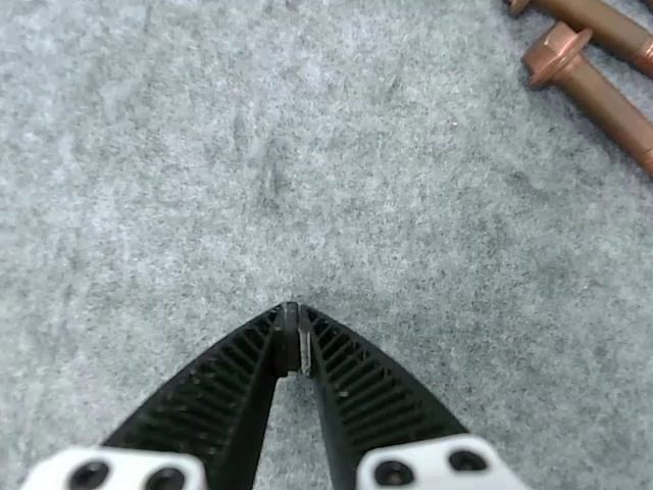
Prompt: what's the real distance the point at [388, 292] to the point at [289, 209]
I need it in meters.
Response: 0.039

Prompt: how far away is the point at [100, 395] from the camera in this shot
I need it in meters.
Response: 0.137

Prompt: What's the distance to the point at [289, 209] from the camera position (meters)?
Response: 0.142

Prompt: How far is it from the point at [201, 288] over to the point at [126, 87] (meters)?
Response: 0.067

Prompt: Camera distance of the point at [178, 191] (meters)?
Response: 0.142

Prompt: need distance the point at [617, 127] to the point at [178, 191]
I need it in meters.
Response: 0.135

